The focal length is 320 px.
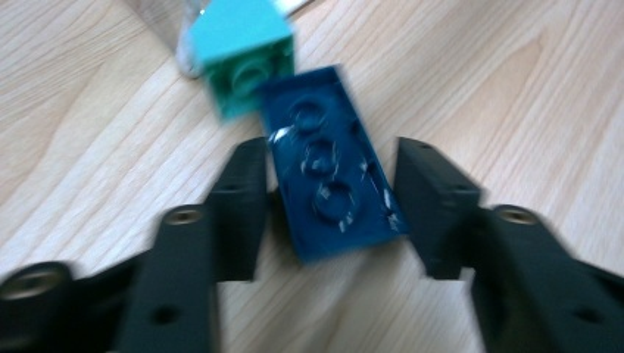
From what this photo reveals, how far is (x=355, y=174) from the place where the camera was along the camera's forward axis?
9.7 cm

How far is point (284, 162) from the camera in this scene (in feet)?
0.32

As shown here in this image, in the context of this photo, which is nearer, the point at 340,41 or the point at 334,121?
the point at 334,121

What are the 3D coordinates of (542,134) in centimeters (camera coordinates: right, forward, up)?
(8.7, 12.0, 1.6)

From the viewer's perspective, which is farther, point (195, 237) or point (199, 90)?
point (199, 90)

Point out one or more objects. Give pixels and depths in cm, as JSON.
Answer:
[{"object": "teal brick", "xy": [245, 62], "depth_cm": 9.7}, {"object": "dark blue brick", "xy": [331, 183], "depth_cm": 9.7}]

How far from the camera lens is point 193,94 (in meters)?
0.13

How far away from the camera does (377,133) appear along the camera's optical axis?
0.12 m

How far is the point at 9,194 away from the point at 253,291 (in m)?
0.09

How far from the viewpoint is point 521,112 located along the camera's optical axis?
0.408ft

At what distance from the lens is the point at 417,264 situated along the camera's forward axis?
10.0 cm

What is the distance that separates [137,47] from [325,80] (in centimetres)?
8.9

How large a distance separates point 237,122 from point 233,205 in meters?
0.06

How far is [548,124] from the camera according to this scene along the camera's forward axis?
4.81 inches

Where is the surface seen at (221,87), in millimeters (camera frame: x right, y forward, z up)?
(-29, 102, 29)

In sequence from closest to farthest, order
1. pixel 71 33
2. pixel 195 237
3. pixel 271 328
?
pixel 195 237
pixel 271 328
pixel 71 33

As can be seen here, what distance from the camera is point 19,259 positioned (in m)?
0.10

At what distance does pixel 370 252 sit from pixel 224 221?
4.9 cm
